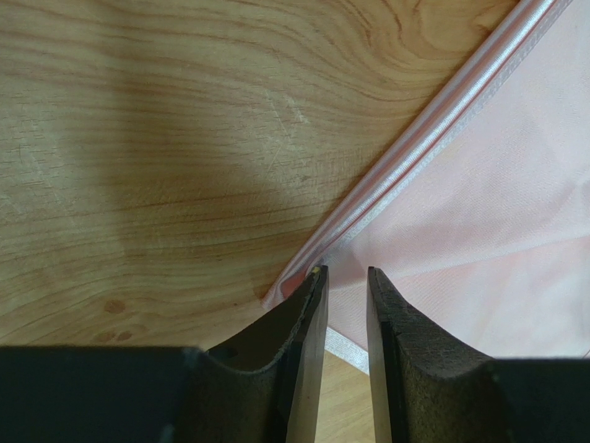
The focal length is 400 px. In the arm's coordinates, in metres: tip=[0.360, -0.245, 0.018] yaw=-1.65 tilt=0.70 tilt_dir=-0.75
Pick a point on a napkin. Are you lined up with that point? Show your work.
Napkin: pixel (550, 186)
Going straight down, the gripper lands at: (334, 268)
Offset right in the image ≈ 0.118 m
Offset up in the image ≈ 0.020 m
Image right, in the arm's axes = (cos(yaw), sin(yaw)) = (cos(-1.65), sin(-1.65)) = (-0.079, -0.997)
Image up, in the arm's axes = (-sin(yaw), cos(yaw)) = (0.997, -0.079)
Move = offset right × image right + offset up × image up = 0.118 × (-0.079, -0.997) + 0.020 × (0.997, -0.079) = (0.011, -0.119) m
Goal = tip + move = (0.360, -0.245) + (0.011, -0.119) = (0.371, -0.364) m
Length of the move = √(0.011² + (-0.119)²) = 0.120 m
Lined up (within 0.02 m)? 0.120 ≥ 0.02, so no
